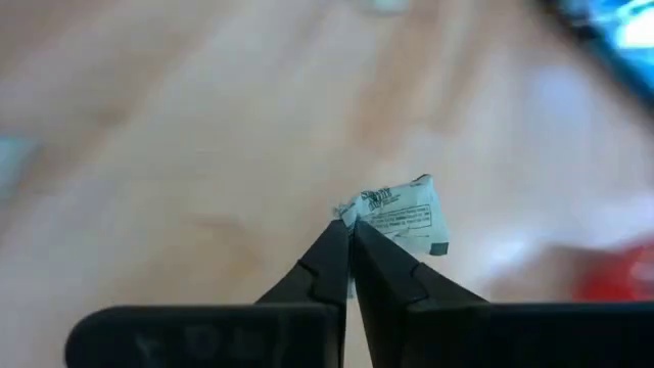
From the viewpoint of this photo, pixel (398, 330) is 0.063 metres away.
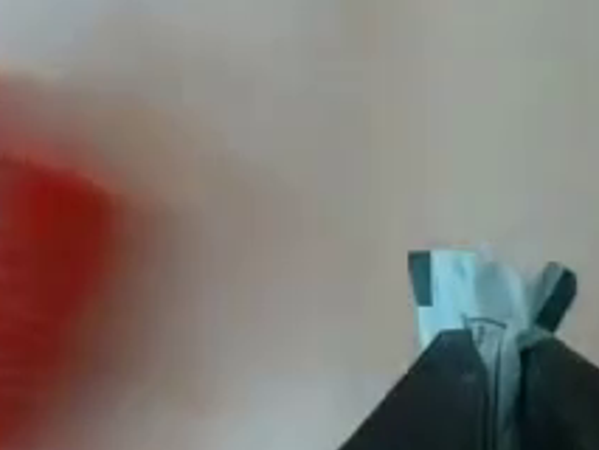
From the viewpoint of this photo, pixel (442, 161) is 0.184 metres away.
